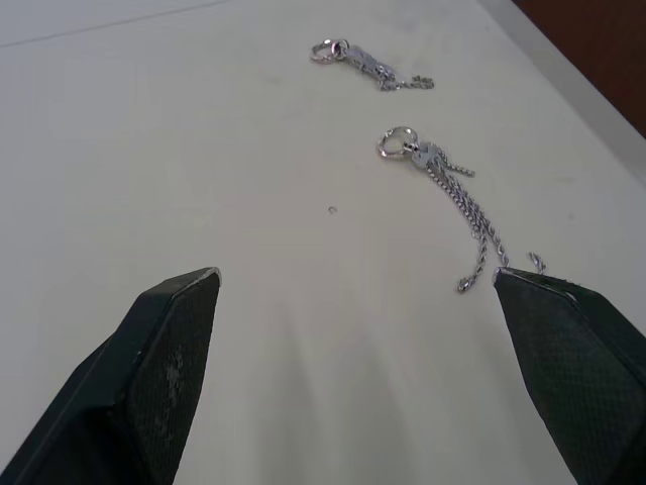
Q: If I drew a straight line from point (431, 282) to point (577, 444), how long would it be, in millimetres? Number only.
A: 99
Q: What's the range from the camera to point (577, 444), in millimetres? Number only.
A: 69
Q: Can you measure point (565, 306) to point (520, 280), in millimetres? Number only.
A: 16
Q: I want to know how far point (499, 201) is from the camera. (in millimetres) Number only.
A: 185
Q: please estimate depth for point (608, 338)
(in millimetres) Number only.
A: 63
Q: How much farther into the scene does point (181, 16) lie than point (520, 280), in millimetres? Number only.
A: 194
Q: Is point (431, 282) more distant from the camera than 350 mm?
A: no
